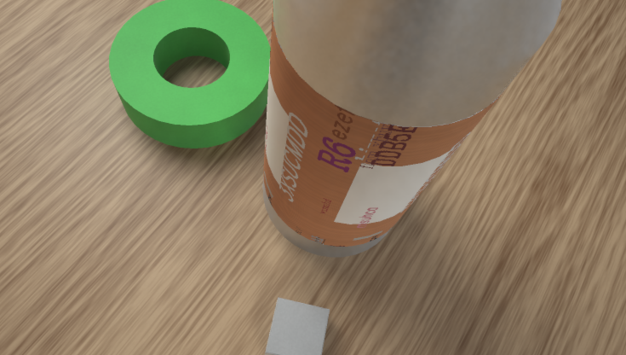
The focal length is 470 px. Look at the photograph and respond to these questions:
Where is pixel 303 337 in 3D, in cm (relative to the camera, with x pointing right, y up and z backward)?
(-0.3, -5.6, -16.5)

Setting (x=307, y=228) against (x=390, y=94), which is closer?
(x=390, y=94)

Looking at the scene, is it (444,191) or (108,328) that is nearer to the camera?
(108,328)

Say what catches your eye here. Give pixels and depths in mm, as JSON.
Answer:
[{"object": "bottle", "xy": [383, 93], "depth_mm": 91}, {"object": "block", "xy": [297, 332], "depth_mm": 165}]

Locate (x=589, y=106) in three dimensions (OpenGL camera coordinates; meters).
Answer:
(0.137, 0.035, -0.239)

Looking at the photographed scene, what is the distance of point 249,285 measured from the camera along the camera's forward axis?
0.181 meters

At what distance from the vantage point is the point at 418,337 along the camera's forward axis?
18.1 centimetres

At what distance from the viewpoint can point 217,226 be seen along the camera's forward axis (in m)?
0.190

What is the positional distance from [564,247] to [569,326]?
3.3 centimetres

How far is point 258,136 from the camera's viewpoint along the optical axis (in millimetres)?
210

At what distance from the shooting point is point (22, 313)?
167 mm

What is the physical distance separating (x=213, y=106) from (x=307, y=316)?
0.295 ft

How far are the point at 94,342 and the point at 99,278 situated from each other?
23 mm

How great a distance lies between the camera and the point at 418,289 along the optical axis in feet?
0.620

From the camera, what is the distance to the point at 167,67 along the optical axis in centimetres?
21.9

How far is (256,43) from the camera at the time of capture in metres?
0.208

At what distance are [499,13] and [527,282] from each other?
0.147m

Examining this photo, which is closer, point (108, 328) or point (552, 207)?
point (108, 328)
